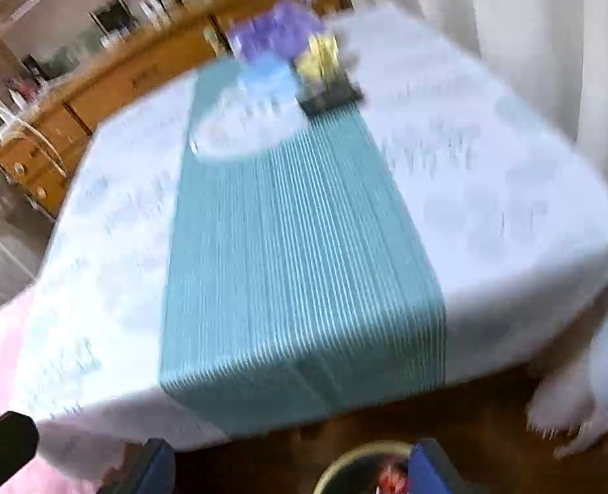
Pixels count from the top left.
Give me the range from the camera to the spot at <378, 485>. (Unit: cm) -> approximately 66.4 centimetres
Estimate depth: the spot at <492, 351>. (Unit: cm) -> approximately 31.7 centimetres
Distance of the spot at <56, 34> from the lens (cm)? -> approximately 124.2 centimetres
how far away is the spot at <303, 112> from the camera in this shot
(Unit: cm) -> approximately 47.2 centimetres
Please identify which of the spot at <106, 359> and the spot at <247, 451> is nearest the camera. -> the spot at <106, 359>
